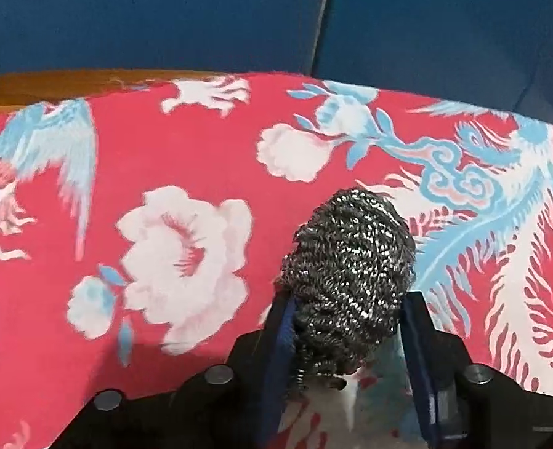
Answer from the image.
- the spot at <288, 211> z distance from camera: 17 centimeters.
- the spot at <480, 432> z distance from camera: 6 centimeters.
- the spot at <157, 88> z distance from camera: 21 centimeters.
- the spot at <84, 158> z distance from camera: 18 centimeters.
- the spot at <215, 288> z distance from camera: 15 centimeters.
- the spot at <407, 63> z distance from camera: 48 centimeters.
